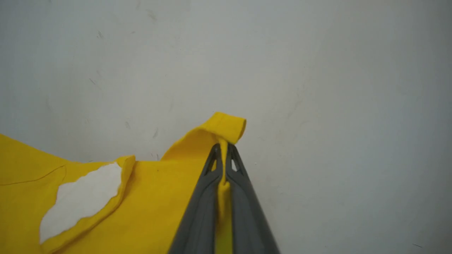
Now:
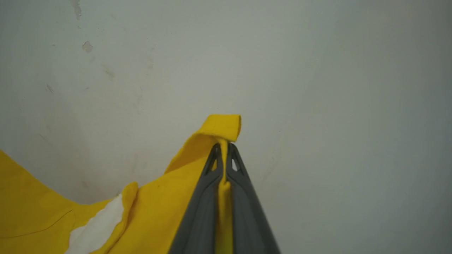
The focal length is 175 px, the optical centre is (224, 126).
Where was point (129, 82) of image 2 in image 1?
[171, 32]
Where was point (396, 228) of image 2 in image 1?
[409, 172]
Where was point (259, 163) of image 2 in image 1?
[279, 103]
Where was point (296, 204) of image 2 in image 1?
[313, 143]
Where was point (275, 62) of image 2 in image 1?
[295, 11]
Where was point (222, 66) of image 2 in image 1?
[249, 15]
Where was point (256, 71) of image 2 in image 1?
[278, 19]
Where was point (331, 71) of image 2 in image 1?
[345, 17]
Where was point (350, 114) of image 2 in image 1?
[364, 58]
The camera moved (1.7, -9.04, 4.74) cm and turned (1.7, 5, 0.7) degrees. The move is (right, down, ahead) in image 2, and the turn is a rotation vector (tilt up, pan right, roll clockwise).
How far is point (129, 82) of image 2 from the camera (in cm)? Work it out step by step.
Same point in image 1: (171, 32)
Lens distortion: small
With the camera's turn undone = (171, 32) rotated by (-1.7, -5, -0.7) degrees = (154, 37)
Shift in y = 37 − 82 = -45 px
Pixels from centre = 37 − 126 = -89 px
Depth = (focal length × move down − pixels from centre × move ahead) ÷ shift = (175 × (-9.04) − (-89) × 4.74) ÷ (-45) = (-1582 − (-421.86)) ÷ (-45) = -1160.14 ÷ (-45) = 25.8 cm
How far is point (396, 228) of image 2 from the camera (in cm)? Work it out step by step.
Same point in image 1: (409, 172)
Lens distortion: too large to triangulate
Depth by eye ≈ 29.4 cm
